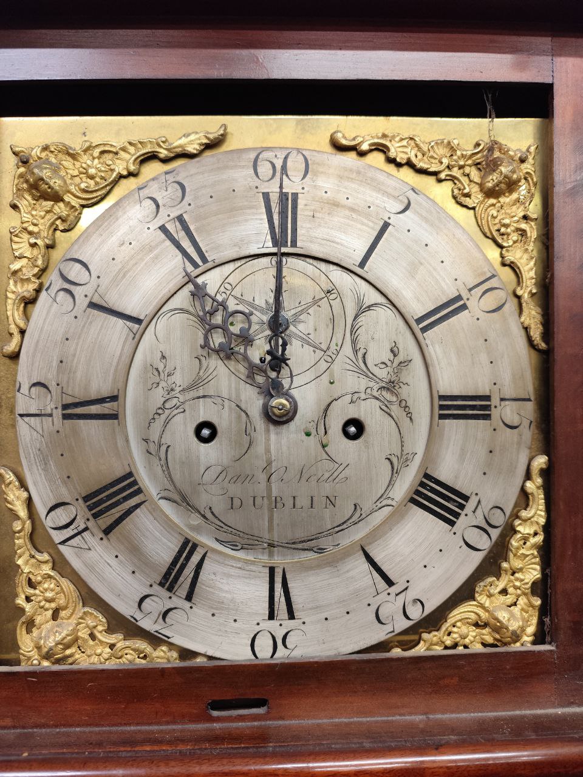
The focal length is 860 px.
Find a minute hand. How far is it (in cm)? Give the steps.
Position in the image: (277, 316)
Endpoints: (277, 372), (282, 166)
Apparent size = √((282 - 277)² + (372 - 166)²) = 206 px
True size ≈ 12.0 cm
Depth = focal length × true size / apparent size = 860 × 12.0 / 206 = 50.1 cm
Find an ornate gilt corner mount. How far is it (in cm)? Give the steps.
Position in the image: (66, 200)
Endpoints: (2, 354), (221, 124)
Apparent size = √((221 - 2)² + (354 - 124)²) = 318 px
True size ≈ 18.7 cm
Depth = focal length × true size / apparent size = 860 × 18.7 / 318 = 50.6 cm
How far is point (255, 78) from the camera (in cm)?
50.1
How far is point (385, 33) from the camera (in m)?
0.506
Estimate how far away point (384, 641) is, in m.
0.503
